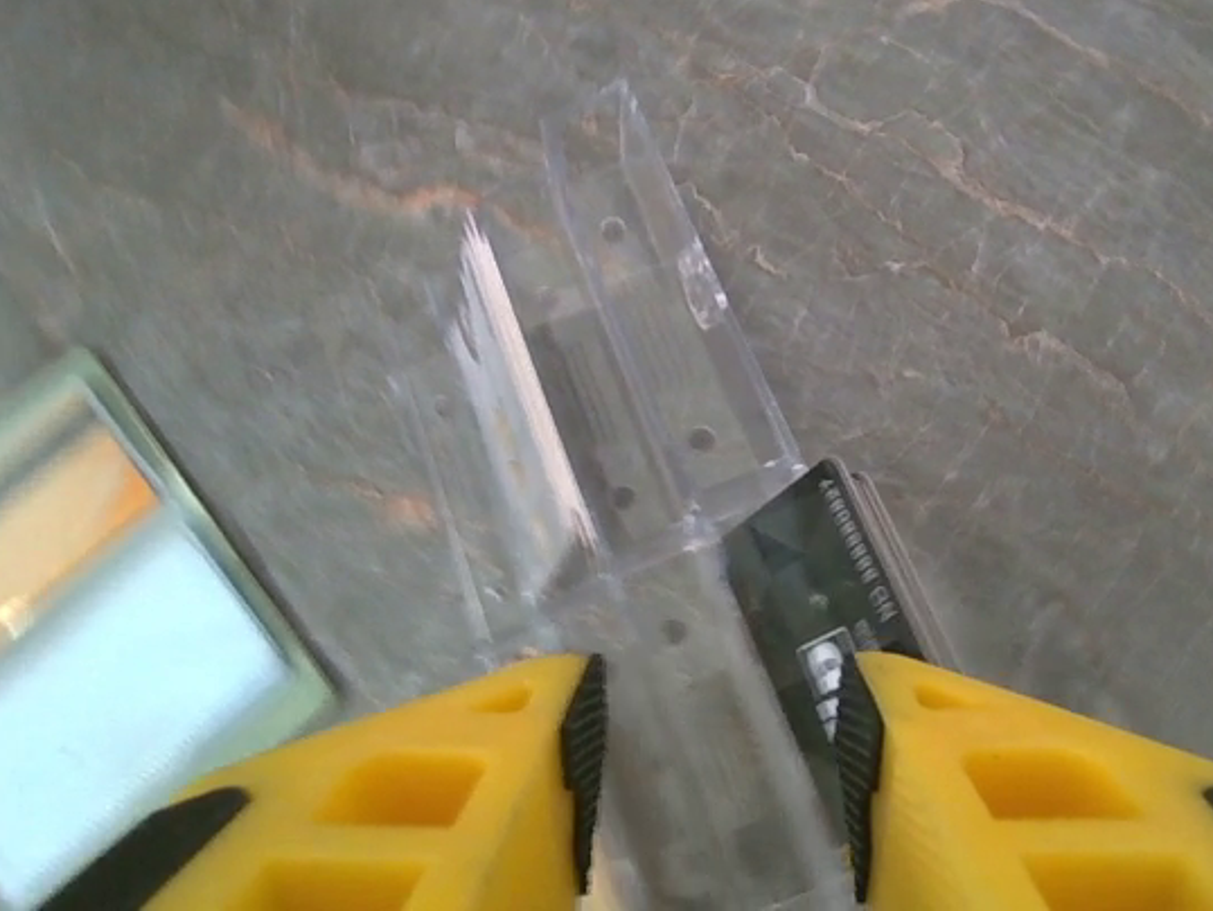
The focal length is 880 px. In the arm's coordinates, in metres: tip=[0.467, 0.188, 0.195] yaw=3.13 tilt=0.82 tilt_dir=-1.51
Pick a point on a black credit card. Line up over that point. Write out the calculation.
Black credit card: pixel (808, 562)
Spot straight below the gripper: (758, 698)
Offset right in the image ≈ 0.011 m
Offset up in the image ≈ 0.024 m
Image right, in the arm's axes = (cos(yaw), sin(yaw)) = (cos(3.13), sin(3.13)) = (-1.000, 0.012)
Image up, in the arm's axes = (-sin(yaw), cos(yaw)) = (-0.012, -1.000)
Move = offset right × image right + offset up × image up = 0.011 × (-1.000, 0.012) + 0.024 × (-0.012, -1.000) = (-0.011, -0.024) m
Goal = tip + move = (0.467, 0.188) + (-0.011, -0.024) = (0.456, 0.164) m
Length of the move = √((-0.011)² + (-0.024)²) = 0.026 m
Already lined up (within 0.02 m)? 0.026 ≥ 0.02, so no
